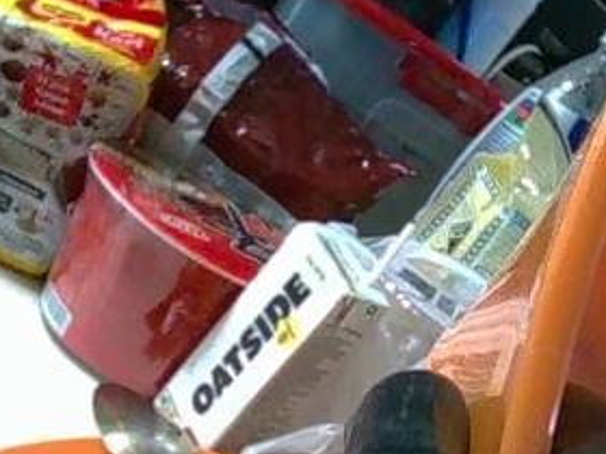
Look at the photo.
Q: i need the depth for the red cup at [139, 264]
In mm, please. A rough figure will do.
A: 406
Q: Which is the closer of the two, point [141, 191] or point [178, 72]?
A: point [141, 191]
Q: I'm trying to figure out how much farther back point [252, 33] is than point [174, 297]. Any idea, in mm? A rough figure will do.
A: 107
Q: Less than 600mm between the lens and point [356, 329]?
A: Yes
